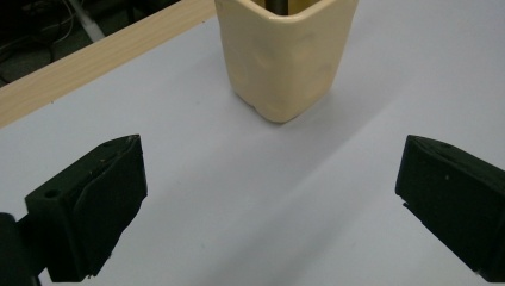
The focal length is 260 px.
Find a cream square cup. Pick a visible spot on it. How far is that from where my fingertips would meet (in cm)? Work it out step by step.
Where the fingertips would meet: pixel (275, 147), depth ≈ 11.2 cm
Cream square cup: pixel (282, 50), depth ≈ 16.5 cm
Forward = object depth - fingertip depth = 16.5 - 11.2 = 5.3 cm
Right of the fingertips ≈ 0.9 cm
Down from the fingertips ≈ -6.1 cm
Straight-line distance = √(forward² + right² + down²) = √(5.3² + 0.9² + (-6.1)²) = 8.1 cm
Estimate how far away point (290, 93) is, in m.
0.201
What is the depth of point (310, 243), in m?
0.189
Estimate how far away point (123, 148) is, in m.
0.082
